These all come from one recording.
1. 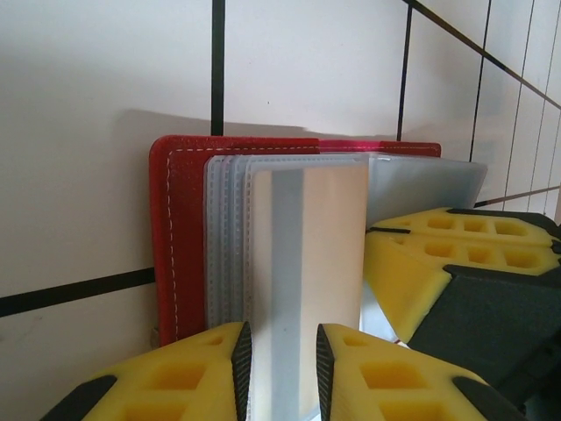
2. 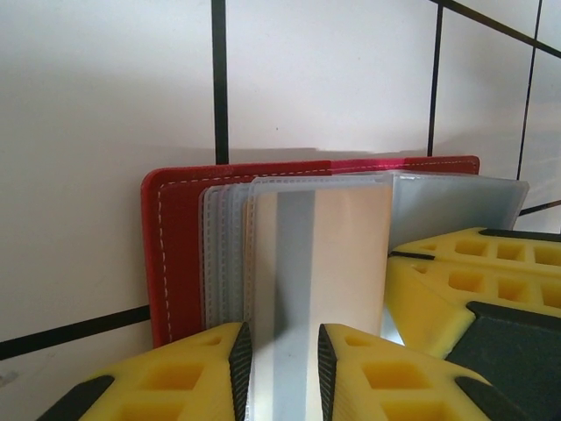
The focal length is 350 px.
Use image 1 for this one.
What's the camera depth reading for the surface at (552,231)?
~12.7cm.
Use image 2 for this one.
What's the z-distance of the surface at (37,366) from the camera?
~7.5cm.
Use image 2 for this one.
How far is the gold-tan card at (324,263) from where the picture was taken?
~10.5cm.
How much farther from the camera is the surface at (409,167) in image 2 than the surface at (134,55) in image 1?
6.3cm.
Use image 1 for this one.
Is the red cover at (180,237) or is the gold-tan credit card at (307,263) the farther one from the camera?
The gold-tan credit card.
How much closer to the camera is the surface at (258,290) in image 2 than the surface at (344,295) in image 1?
3.2cm.
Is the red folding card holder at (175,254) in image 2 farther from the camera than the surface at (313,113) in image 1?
No.
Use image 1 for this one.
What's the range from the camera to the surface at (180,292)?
~8.5cm.
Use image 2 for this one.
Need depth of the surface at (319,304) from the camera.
~10.7cm.
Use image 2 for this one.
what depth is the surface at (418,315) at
~11.5cm.
